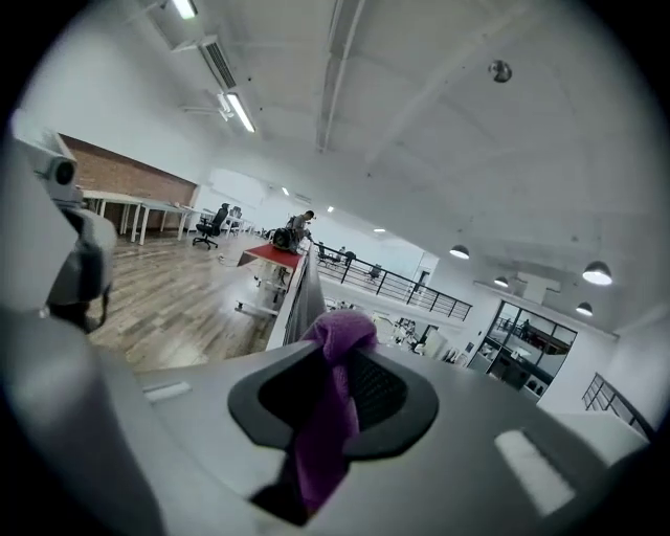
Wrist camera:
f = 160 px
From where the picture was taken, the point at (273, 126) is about 286.0cm away.
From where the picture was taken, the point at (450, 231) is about 446.8cm away.
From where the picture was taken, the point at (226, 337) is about 125.4cm away.
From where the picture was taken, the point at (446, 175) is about 272.6cm away.
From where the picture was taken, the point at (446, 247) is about 473.8cm away.
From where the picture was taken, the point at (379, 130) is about 239.2cm away.
